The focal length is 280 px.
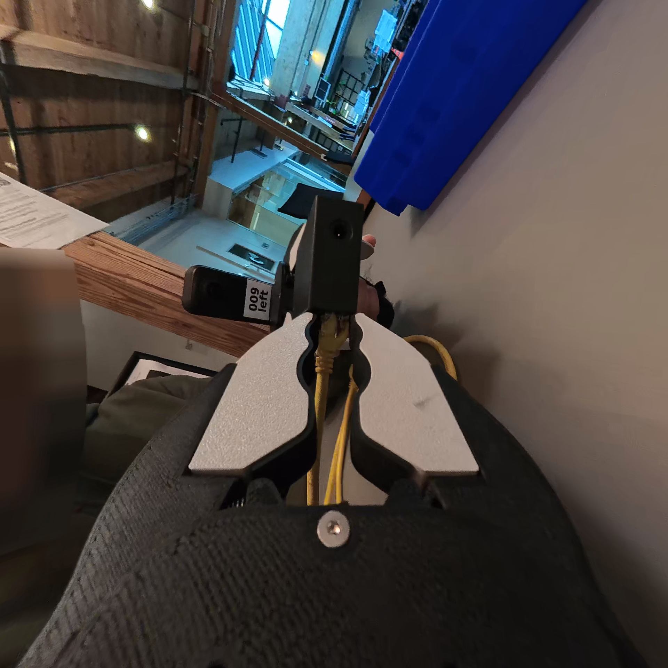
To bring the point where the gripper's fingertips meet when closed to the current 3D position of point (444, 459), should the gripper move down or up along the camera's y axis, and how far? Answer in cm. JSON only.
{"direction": "down", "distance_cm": 3.8}

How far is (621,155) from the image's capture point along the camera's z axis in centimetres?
14.0

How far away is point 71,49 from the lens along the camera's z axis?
2.388 metres

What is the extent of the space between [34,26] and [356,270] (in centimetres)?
406.4

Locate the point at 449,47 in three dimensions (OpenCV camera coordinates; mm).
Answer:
(99, -247, 242)

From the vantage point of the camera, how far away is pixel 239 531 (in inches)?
1.95

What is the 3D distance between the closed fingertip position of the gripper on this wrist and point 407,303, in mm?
179

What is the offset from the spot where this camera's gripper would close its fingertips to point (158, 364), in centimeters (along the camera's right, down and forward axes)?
(-61.0, 11.2, 82.7)

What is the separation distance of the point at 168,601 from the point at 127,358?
4.323 m

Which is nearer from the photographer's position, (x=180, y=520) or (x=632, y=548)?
(x=180, y=520)

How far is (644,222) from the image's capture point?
0.118 m

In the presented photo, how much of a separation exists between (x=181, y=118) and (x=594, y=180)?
18.117ft

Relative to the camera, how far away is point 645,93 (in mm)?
142

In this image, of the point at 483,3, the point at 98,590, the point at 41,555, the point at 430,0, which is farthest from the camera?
the point at 430,0

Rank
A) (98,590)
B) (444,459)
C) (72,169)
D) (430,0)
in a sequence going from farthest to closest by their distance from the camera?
(72,169)
(430,0)
(444,459)
(98,590)

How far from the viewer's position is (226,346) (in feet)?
3.341

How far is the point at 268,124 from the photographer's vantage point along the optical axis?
447.3cm

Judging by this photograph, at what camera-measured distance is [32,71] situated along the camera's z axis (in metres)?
2.372

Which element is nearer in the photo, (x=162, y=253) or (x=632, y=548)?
(x=632, y=548)

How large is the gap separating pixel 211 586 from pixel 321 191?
1.704 meters

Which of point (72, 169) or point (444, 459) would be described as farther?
point (72, 169)

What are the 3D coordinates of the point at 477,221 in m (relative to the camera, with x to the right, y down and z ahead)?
(0.122, -0.096, 0.239)

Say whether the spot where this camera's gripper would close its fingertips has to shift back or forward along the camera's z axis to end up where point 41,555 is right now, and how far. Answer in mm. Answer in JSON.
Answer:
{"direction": "forward", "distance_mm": 131}

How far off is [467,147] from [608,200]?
0.698ft

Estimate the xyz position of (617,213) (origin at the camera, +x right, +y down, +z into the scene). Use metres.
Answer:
(0.132, -0.056, 0.131)

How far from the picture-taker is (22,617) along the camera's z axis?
0.807 feet

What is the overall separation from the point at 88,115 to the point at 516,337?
462.0 cm
